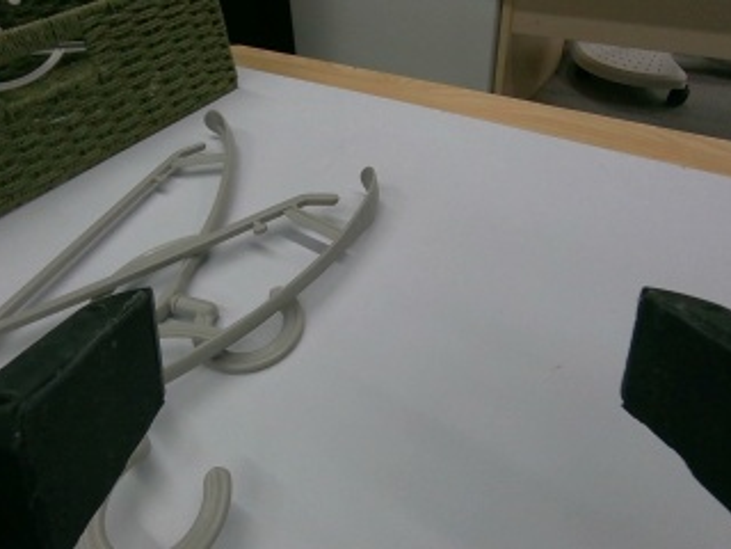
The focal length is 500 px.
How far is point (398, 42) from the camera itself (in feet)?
5.108

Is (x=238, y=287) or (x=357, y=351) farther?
(x=238, y=287)

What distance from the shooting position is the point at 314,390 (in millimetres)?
256

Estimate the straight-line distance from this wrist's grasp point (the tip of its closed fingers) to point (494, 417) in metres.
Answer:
0.152

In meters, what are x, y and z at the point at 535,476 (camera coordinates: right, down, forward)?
(0.074, 0.088, 0.218)

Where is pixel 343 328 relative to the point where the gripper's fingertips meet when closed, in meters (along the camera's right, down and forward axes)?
(-0.017, 0.024, 0.172)

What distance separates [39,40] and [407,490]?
41.6 centimetres

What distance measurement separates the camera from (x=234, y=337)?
10.46 inches

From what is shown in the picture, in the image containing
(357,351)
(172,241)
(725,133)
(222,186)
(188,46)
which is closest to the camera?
(357,351)

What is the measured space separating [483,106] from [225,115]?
0.849ft

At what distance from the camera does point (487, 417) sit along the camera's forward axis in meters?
0.240

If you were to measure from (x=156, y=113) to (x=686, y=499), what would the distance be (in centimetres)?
49.2

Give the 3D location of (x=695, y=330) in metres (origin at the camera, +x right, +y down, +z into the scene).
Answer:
(0.050, 0.009, 0.077)

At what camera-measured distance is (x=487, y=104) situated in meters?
0.500

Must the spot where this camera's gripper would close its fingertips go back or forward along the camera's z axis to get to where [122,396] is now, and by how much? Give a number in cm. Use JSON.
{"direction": "back", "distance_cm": 3.7}

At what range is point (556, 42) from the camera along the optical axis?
5.735 ft

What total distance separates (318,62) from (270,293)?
413 millimetres

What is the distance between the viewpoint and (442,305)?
0.292m

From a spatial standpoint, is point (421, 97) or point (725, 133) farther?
point (725, 133)

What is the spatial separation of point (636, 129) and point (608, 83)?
155.0 cm

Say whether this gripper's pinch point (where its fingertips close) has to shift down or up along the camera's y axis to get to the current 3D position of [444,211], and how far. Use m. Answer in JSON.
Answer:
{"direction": "up", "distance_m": 0.051}

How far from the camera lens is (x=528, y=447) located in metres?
0.227

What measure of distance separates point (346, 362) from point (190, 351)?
3.23 inches

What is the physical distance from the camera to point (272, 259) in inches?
13.04

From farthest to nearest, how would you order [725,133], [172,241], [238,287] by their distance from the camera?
[725,133], [172,241], [238,287]

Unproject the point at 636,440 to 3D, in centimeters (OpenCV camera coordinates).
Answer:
(12.1, 7.4, 22.6)

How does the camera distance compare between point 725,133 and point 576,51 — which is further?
point 576,51
